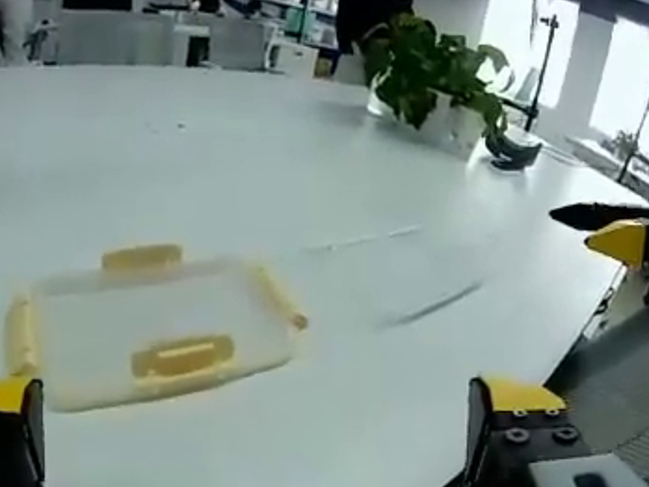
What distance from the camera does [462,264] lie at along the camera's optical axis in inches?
17.15

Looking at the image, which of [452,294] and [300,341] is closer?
[300,341]

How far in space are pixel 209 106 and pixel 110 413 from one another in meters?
0.690

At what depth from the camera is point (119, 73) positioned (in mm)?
871

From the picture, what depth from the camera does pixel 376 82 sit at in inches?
36.39

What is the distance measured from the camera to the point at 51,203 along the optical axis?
324 mm

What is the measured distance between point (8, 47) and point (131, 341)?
2074 mm

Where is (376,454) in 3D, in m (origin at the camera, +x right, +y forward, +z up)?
(0.034, 0.211, -0.127)

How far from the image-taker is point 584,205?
1.044 ft

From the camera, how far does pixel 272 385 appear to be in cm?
23.7

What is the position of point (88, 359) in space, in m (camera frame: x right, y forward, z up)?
(-0.143, 0.205, -0.077)

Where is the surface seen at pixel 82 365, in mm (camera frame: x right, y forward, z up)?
(-144, 200, -80)

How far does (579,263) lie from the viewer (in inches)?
20.96

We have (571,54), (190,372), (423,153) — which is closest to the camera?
(190,372)

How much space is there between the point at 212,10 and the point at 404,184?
14.504ft

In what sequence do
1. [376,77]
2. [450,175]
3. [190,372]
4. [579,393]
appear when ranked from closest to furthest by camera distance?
[190,372], [579,393], [450,175], [376,77]

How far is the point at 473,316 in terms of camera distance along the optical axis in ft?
1.163

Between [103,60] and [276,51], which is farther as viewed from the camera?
[276,51]

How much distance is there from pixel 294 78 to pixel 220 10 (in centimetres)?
366.3

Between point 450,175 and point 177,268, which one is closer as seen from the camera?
point 177,268

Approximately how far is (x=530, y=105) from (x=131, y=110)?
2.339m

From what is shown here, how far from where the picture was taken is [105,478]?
0.489ft

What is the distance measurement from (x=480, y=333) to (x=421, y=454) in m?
0.150
